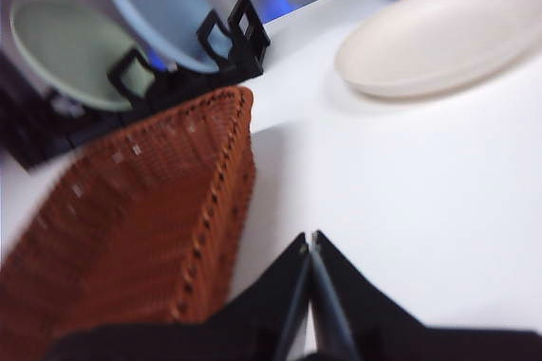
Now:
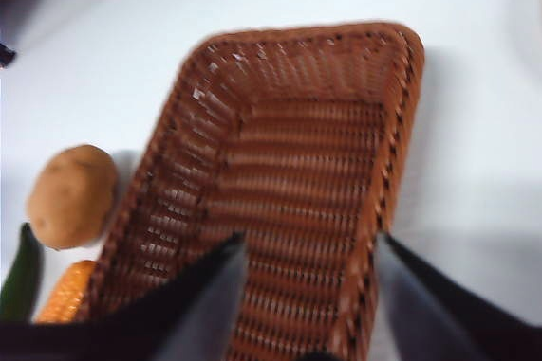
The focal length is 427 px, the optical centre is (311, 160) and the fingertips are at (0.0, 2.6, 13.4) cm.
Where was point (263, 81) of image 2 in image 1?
[140, 173]
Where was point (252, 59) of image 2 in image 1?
[128, 155]
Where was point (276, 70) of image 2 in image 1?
[150, 158]
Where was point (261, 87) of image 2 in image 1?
[139, 180]
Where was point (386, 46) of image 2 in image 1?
[227, 102]
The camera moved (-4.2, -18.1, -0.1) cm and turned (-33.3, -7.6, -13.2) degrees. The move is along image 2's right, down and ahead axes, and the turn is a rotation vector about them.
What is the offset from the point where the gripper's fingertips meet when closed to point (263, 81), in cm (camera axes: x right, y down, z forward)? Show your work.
Match in image 1: (140, 173)
Lens distortion: small
Without the rotation = (140, 173) rotated by (33.3, 7.6, 13.2) degrees = (211, -137)
Disparity in y = -137 - 81 = -218 px
Pixels from centre = -137 - 160 = -297 px
Depth = (focal length × move down - pixels from centre × move ahead) / disparity = (427 × (-18.1) - (-297) × (-0.1)) / (-218) = (-7728.7 - 29.7) / (-218) = -7758.4 / (-218) = 35.6 cm
Right of the camera = (x - centre x) × depth / focal length = (263 - 311) × 35.6 / 427 = -4.0 cm
Down from the camera = (y - centre y) × depth / focal length = (81 - 160) × 35.6 / 427 = -6.6 cm
Offset = (right, down, depth) - fingertips = (-4.0, -6.6, 35.6) - (0.0, 2.6, 13.4) = (-4.0, -9.2, 22.2) cm
Between the fingers? no
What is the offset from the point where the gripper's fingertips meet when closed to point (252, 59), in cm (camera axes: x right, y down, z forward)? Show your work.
Match in image 1: (128, 155)
Lens distortion: small
Without the rotation = (128, 155) rotated by (33.3, 7.6, 13.2) degrees = (198, -165)
Disparity in y = -165 - 59 = -224 px
Pixels from centre = -165 - 160 = -325 px
Depth = (focal length × move down - pixels from centre × move ahead) / disparity = (427 × (-18.1) - (-325) × (-0.1)) / (-224) = (-7728.7 - 32.5) / (-224) = -7761.2 / (-224) = 34.6 cm
Right of the camera = (x - centre x) × depth / focal length = (252 - 311) × 34.6 / 427 = -4.8 cm
Down from the camera = (y - centre y) × depth / focal length = (59 - 160) × 34.6 / 427 = -8.2 cm
Offset = (right, down, depth) - fingertips = (-4.8, -8.2, 34.6) - (0.0, 2.6, 13.4) = (-4.8, -10.8, 21.2) cm
Between the fingers? no
